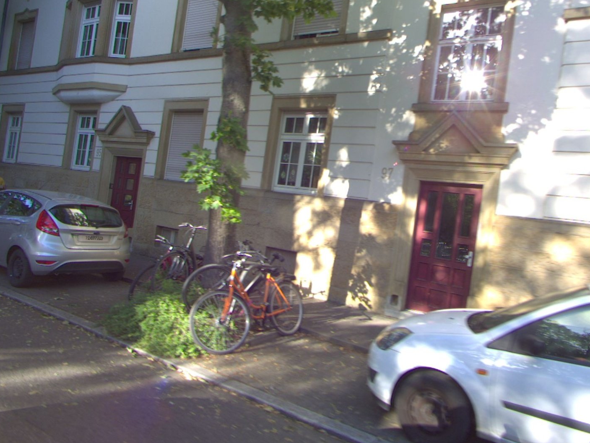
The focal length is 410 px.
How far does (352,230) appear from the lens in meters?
7.68

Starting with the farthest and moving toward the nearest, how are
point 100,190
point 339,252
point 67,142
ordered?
point 67,142
point 100,190
point 339,252

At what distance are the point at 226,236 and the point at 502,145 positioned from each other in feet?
14.2

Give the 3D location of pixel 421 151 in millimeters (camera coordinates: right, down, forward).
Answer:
(2181, -1152, 6932)

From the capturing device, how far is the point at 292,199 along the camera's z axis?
8509 millimetres

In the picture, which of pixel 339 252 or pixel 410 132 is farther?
pixel 339 252

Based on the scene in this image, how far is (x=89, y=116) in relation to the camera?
1323 centimetres

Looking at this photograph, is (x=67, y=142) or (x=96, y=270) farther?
(x=67, y=142)

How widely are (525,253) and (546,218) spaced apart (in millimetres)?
597

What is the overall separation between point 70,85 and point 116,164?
2.73 m

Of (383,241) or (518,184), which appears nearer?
(518,184)

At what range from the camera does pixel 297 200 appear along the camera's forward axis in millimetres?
8437

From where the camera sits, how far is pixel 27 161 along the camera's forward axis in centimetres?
1458

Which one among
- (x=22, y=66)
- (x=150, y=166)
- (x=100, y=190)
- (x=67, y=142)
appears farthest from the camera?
(x=22, y=66)

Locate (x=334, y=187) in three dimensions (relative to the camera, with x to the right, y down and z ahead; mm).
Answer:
(787, -642, 8060)

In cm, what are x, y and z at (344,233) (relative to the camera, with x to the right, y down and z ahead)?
(94, 22, 778)

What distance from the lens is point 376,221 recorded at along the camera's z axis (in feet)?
24.3

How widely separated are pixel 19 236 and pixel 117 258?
4.57 ft

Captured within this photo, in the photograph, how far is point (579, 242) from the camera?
561cm

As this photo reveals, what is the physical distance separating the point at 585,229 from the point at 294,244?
502cm

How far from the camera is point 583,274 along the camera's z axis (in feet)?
18.3

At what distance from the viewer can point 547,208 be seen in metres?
5.97

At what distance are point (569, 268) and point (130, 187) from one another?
454 inches
